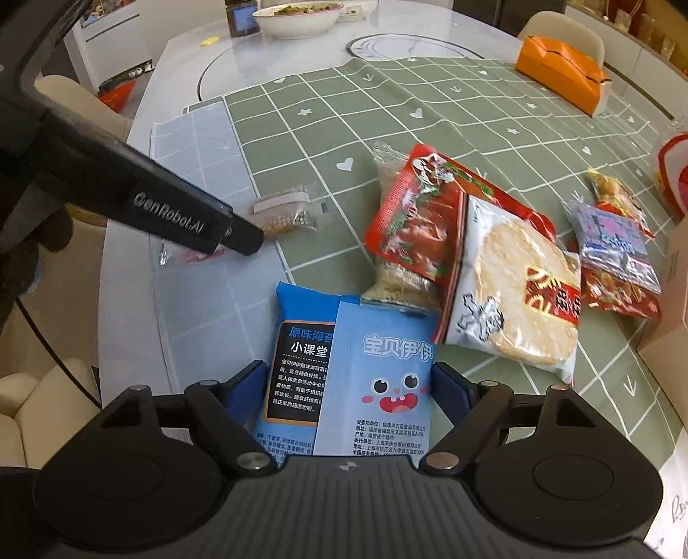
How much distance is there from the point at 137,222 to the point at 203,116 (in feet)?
0.96

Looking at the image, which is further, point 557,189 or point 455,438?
point 557,189

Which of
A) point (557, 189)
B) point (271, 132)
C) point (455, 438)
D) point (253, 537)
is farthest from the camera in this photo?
point (271, 132)

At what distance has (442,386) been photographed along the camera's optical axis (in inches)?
4.62

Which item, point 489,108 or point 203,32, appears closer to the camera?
point 489,108

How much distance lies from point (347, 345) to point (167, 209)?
3.49 inches

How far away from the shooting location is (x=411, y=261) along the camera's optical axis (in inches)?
6.60

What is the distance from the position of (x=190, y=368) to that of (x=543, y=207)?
0.915 feet

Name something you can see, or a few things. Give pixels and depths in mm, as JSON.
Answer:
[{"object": "white rice-cracker packet", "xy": [516, 288], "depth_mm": 148}, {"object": "grain bag", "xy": [399, 283], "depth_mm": 169}, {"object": "red packet", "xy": [422, 219], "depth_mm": 177}]

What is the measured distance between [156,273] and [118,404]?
0.15m

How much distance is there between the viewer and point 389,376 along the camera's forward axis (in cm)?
12.9

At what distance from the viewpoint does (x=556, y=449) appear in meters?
0.05

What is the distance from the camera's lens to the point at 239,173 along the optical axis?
239 mm

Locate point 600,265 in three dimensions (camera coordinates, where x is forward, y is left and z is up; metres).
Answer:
(0.166, -0.171, 0.017)

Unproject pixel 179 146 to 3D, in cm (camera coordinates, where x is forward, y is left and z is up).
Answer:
(26.9, 16.8, 14.5)

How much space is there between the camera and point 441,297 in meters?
0.17

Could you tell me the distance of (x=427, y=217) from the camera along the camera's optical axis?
0.584 feet

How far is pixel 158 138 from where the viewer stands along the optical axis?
282 millimetres
